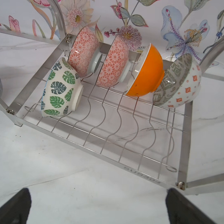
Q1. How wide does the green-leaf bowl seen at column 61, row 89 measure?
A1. 6.6 centimeters

